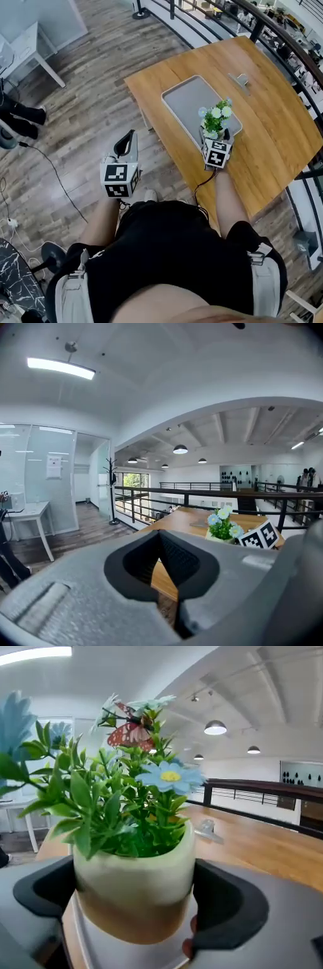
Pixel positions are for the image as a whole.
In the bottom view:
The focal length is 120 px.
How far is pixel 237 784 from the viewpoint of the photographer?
858 millimetres

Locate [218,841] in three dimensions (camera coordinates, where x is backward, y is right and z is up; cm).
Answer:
(-43.6, 21.1, -12.6)

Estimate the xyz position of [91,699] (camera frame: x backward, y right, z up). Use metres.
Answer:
(-1.822, -1.459, 2.454)

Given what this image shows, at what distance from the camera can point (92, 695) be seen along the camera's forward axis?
1.79 metres

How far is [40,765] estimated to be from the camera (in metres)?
1.57

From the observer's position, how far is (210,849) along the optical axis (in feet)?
1.27

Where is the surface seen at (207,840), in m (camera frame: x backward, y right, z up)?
(-0.442, 0.170, -0.123)

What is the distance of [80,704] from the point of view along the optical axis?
1713 millimetres

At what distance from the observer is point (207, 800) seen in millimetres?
1109

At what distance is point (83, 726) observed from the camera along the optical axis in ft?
6.43

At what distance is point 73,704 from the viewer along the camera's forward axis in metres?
1.63

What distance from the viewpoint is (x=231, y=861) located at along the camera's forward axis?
32.2cm
